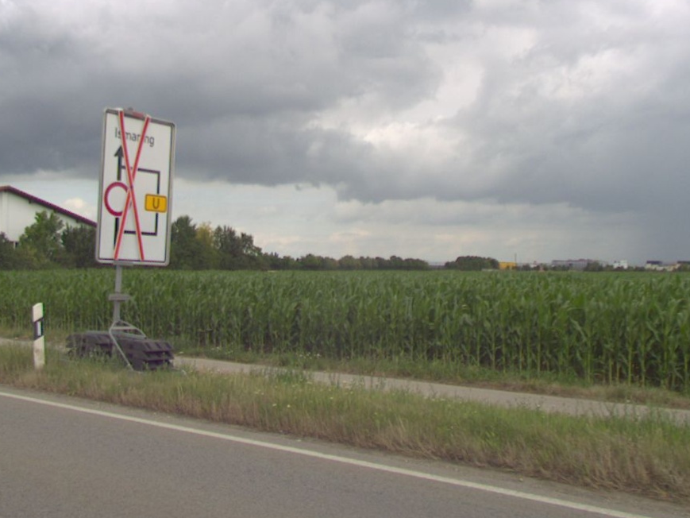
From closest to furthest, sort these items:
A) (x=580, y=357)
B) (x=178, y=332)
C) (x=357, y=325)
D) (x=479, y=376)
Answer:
(x=479, y=376), (x=580, y=357), (x=357, y=325), (x=178, y=332)

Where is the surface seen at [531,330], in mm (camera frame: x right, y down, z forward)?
(3048, 1156, 13591)

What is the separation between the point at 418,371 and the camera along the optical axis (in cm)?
1342

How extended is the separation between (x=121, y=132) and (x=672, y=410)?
810cm

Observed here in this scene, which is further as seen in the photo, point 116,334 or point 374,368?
point 116,334

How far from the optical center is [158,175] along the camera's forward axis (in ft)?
36.2

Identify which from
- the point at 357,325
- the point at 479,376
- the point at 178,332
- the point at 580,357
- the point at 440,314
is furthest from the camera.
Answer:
the point at 178,332

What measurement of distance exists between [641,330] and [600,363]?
2.55 feet

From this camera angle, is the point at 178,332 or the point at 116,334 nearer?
the point at 178,332

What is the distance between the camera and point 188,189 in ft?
35.3

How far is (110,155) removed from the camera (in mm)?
10328

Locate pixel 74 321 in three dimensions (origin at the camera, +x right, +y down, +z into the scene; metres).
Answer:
(-7.26, 1.63, 20.59)

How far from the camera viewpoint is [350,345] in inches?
642

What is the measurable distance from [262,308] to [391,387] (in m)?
5.05

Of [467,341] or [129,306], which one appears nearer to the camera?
[467,341]

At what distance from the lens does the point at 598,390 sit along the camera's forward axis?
11894 mm

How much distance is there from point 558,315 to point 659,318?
1589 mm

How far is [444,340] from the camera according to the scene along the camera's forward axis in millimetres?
14475

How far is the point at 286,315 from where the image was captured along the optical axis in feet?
53.9

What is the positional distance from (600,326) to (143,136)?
761 centimetres

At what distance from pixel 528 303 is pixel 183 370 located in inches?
243

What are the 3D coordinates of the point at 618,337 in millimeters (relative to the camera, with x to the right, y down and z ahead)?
(4181, 1178, 12851)

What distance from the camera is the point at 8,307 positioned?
22.2 metres
